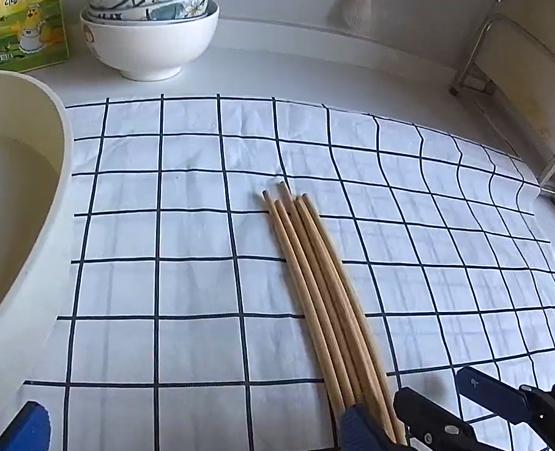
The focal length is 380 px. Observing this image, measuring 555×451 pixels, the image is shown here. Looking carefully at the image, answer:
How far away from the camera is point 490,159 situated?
0.353 m

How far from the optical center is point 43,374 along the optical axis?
0.501ft

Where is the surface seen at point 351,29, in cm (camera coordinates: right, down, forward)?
(11.0, -26.3, 44.7)

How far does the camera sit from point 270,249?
237 mm

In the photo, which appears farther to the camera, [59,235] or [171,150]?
[171,150]

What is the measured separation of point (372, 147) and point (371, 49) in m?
0.224

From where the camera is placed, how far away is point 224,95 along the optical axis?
307 mm

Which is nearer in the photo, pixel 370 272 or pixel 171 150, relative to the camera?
pixel 370 272

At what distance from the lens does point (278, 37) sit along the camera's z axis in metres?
0.434

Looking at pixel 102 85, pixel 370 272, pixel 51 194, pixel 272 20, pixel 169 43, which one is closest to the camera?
pixel 51 194

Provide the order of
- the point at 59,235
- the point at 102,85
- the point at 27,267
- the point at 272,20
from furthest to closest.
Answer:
the point at 272,20 > the point at 102,85 > the point at 59,235 > the point at 27,267

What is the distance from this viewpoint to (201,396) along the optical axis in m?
0.168

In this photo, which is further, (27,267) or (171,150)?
(171,150)

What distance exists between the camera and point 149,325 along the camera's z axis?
186mm

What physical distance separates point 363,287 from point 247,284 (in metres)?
0.078

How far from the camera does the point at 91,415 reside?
14.7 cm

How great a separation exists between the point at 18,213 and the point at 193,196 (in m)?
0.116

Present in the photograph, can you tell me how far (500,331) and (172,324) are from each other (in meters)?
0.242

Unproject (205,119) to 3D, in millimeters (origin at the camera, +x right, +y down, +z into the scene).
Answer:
(-55, -88, 297)

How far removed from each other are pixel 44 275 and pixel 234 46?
39.6 centimetres

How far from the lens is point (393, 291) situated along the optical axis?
0.795ft

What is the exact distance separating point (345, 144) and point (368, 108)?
11.2 centimetres

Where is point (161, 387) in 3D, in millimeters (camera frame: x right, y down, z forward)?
(-56, 80, 167)
